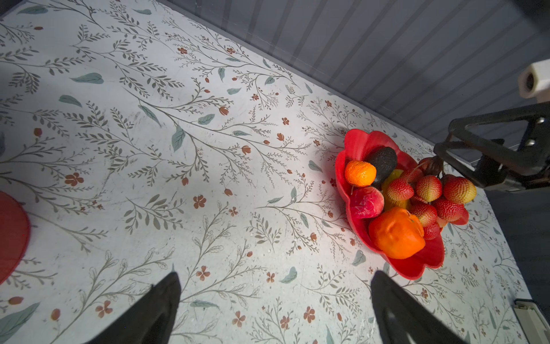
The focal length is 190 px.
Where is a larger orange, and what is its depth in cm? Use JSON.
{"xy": [359, 175], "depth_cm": 32.8}
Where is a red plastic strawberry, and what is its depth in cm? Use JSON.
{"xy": [428, 185], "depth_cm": 30.5}
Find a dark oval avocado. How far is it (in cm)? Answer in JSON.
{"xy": [382, 159], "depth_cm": 37.3}
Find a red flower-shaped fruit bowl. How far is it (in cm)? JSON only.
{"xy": [361, 142], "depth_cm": 38.8}
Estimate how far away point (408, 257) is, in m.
0.316
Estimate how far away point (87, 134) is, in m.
0.227
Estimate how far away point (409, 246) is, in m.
0.285
